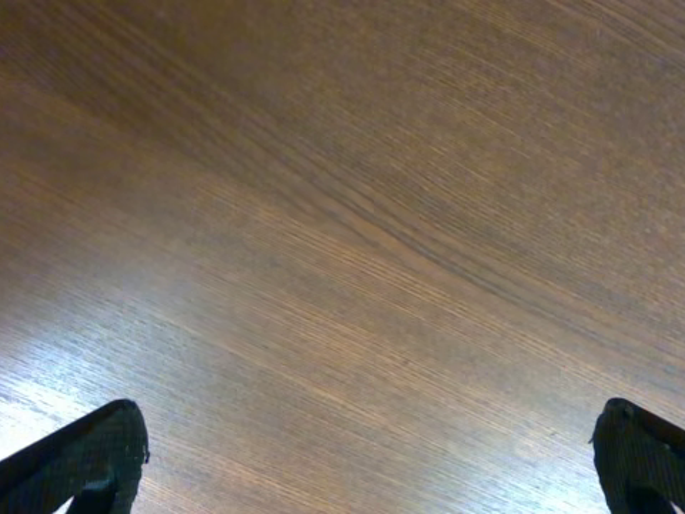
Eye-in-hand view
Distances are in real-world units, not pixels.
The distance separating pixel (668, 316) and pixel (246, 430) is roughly 27.8 centimetres.
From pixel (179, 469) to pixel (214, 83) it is 25.0 centimetres.
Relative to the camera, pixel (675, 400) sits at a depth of 27.8 centimetres.
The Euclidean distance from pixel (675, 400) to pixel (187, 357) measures 31.3 centimetres.
